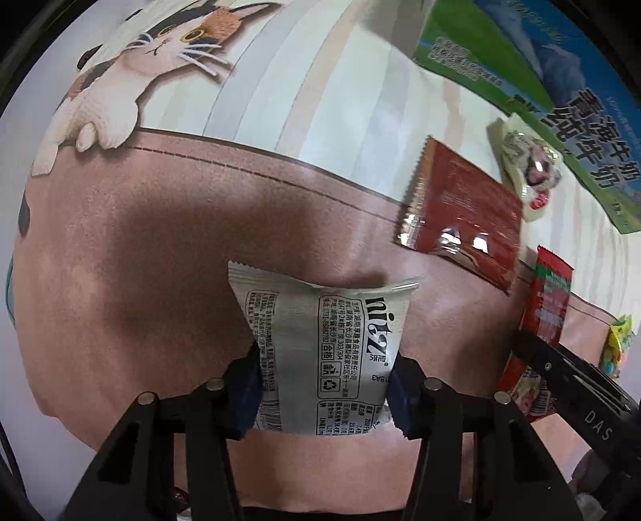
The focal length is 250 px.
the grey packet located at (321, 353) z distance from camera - 0.085 meters.
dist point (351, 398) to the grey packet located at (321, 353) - 0.024 meters.
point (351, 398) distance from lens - 0.087 meters.
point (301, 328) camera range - 0.085 meters.
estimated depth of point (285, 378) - 0.086 meters.
